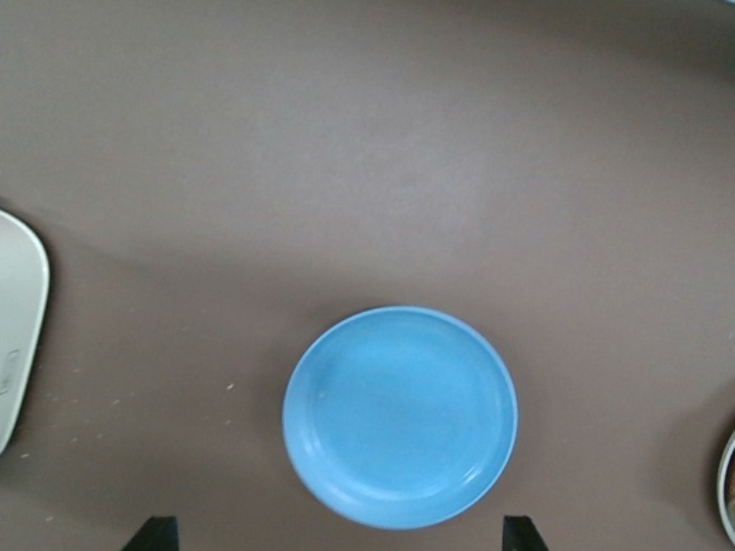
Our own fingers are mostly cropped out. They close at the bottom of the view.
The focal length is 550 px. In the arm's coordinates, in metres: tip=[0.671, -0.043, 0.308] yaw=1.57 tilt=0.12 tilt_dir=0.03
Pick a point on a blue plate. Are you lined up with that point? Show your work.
Blue plate: at (402, 402)
Going straight down, the gripper lands at: (363, 320)
Error right in the picture ≈ 0.033 m
Error up in the picture ≈ -0.076 m
Picture right, in the arm's axes = (cos(yaw), sin(yaw)) = (cos(1.57), sin(1.57)) = (0.001, 1.000)
Picture up, in the arm's axes = (-sin(yaw), cos(yaw)) = (-1.000, 0.001)
Move = error right · picture right + error up · picture up = 0.033 · (0.001, 1.000) + (-0.076) · (-1.000, 0.001) = (0.076, 0.033) m
Goal = tip + move = (0.671, -0.043) + (0.076, 0.033) = (0.747, -0.010) m
Distance to move = √(0.076² + 0.033²) = 0.083 m
Lined up (within 0.02 m)? 0.083 ≥ 0.02, so no
